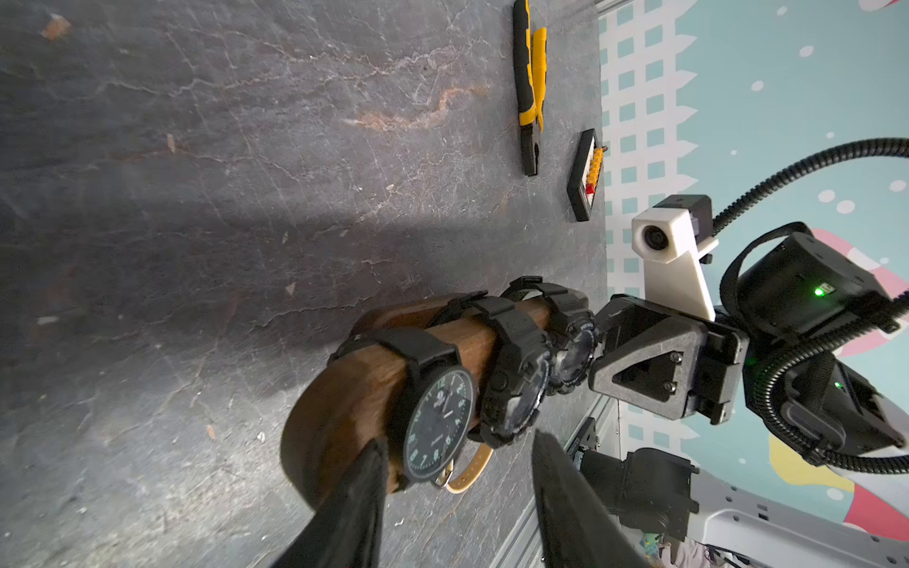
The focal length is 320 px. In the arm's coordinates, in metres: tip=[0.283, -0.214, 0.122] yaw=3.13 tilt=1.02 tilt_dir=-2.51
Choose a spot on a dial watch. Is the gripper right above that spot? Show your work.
Dial watch: at (438, 423)
Going straight down, the gripper lands at: (415, 439)
Offset right in the image ≈ 0.013 m
Offset up in the image ≈ 0.001 m
Image right, in the arm's axes = (cos(yaw), sin(yaw)) = (cos(3.13), sin(3.13)) = (-1.000, 0.012)
Image up, in the arm's axes = (-sin(yaw), cos(yaw)) = (-0.012, -1.000)
Move = offset right × image right + offset up × image up = 0.013 × (-1.000, 0.012) + 0.001 × (-0.012, -1.000) = (-0.013, -0.001) m
Target = tip + move = (0.283, -0.214) + (-0.013, -0.001) = (0.270, -0.215) m
Distance to move = √((-0.013)² + (-0.001)²) = 0.013 m
Lined up (within 0.02 m)? 0.013 < 0.02, so yes
